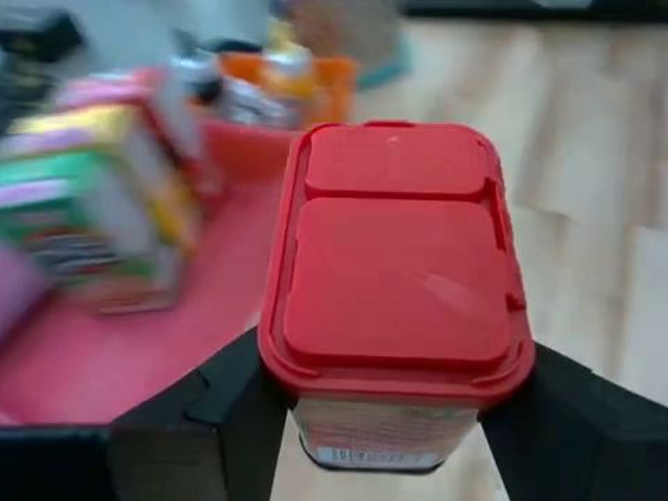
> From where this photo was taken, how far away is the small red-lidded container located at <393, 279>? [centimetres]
8.1
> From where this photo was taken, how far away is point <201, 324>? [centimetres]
33.0
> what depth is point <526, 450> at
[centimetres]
7.7
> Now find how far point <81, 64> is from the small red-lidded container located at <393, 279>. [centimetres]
336.5
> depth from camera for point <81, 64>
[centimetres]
281.1
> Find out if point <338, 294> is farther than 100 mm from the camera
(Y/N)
N
